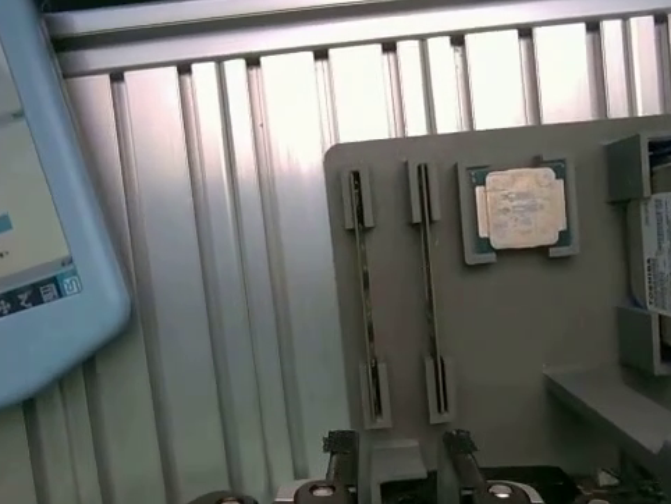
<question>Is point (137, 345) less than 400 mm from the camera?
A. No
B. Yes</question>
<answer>B</answer>
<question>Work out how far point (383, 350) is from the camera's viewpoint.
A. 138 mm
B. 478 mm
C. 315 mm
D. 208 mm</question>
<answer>C</answer>
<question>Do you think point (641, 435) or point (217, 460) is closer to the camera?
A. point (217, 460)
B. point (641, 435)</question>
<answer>B</answer>
